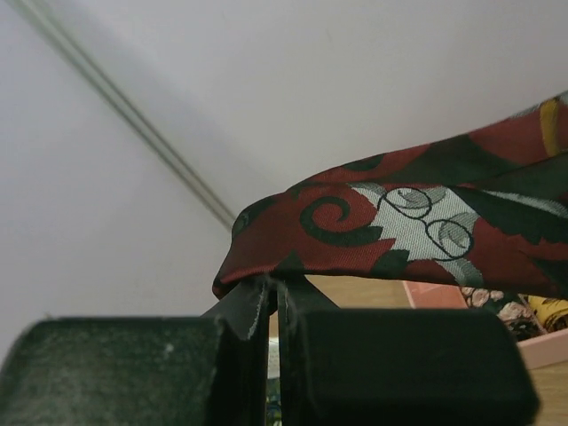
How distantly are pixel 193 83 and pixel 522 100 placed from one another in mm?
508

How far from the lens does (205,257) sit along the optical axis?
0.735 meters

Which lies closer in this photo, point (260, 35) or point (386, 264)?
point (386, 264)

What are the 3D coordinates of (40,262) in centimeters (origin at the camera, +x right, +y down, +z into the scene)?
(-34.0, 6.6, 47.9)

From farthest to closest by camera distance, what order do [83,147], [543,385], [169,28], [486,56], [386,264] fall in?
[83,147] → [169,28] → [486,56] → [543,385] → [386,264]

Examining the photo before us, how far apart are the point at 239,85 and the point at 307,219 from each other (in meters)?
0.504

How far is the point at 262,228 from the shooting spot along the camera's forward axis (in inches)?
5.06

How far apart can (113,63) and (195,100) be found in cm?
15.2

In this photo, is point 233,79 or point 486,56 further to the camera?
point 233,79

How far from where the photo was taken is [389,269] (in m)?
0.117

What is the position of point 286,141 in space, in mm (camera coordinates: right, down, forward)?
(3, -133, 634)

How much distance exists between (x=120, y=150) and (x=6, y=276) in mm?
275

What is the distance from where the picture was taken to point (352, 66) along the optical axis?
20.23 inches

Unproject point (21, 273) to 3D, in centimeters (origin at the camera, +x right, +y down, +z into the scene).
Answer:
(-35.0, 7.8, 45.9)

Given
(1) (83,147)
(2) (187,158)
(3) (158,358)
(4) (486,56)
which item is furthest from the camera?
(2) (187,158)

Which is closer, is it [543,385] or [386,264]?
[386,264]

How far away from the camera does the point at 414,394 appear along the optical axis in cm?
3.1

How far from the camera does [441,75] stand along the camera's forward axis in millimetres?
495

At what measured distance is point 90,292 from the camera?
52.6 cm

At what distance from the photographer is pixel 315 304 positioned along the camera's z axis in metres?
0.084

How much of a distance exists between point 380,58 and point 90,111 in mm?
484

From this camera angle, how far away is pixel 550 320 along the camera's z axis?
1.233ft

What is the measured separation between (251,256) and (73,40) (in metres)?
0.652
